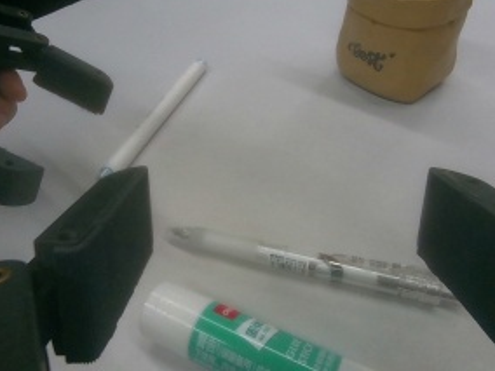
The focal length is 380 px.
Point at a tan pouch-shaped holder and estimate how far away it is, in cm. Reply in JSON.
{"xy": [403, 18], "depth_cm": 23.0}
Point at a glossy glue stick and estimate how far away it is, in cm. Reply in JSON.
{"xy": [196, 324], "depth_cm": 15.2}
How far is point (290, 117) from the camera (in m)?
0.278
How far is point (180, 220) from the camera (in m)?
0.222
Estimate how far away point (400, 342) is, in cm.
16.2
